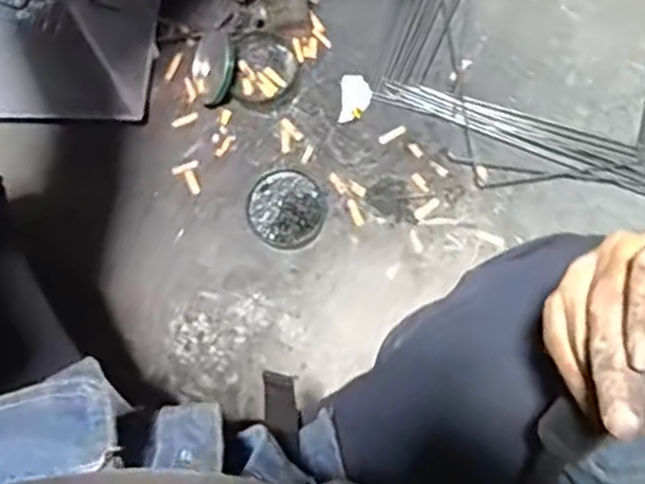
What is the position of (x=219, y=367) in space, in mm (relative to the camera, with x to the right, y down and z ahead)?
(-122, 148, 900)

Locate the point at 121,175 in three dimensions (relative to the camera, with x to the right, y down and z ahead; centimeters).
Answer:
(-25.0, -8.4, 93.3)

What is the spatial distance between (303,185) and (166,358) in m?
0.263

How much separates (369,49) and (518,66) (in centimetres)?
20.0

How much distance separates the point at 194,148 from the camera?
945 millimetres

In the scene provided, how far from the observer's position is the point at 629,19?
956 mm

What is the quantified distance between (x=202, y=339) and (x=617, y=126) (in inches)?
23.12

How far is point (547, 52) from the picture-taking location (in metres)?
0.955

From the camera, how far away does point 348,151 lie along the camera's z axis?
0.934 meters

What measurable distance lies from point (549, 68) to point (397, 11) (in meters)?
0.217

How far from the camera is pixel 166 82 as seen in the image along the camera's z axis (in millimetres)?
970

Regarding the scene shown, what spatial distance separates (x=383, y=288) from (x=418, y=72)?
0.285 meters

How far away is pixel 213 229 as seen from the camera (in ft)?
3.054

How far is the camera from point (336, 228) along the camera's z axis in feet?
3.018

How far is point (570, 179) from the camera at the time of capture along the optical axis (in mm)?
902

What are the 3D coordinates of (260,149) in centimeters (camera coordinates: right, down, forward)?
(-7.9, -11.9, 94.2)

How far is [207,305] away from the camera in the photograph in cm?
91.5

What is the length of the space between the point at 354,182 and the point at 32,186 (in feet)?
1.265
